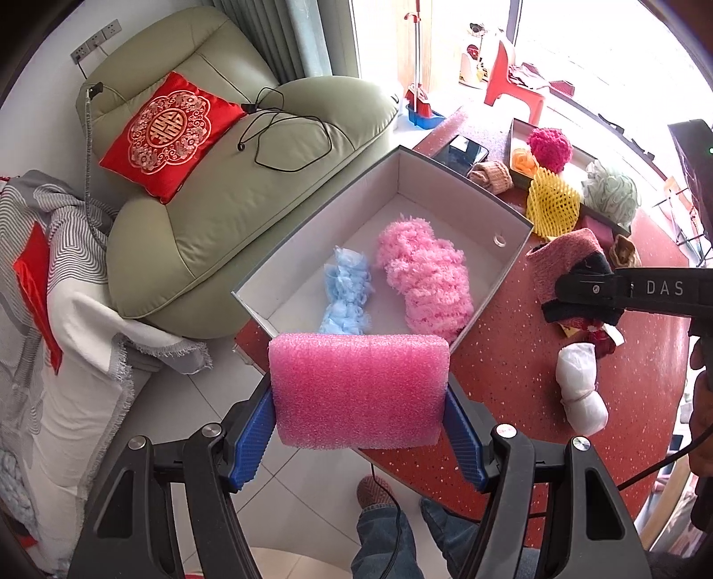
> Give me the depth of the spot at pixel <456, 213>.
approximately 35.1 centimetres
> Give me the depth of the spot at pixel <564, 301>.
approximately 14.5 centimetres
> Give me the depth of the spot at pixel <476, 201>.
approximately 30.4 centimetres
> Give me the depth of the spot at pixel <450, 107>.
approximately 132.3 centimetres
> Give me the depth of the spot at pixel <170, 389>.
approximately 89.0 centimetres
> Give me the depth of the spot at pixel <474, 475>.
approximately 6.4 centimetres
